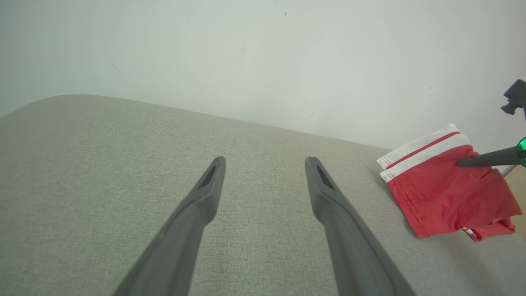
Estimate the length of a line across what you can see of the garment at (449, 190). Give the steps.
Real span ~ 20.4 cm
Edges: (421, 138), (477, 240)
Span in the image = sqrt((477 - 421)**2 + (240 - 138)**2) = 116 px
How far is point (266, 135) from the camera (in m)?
0.42
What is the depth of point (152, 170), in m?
0.25
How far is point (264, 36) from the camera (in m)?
0.50
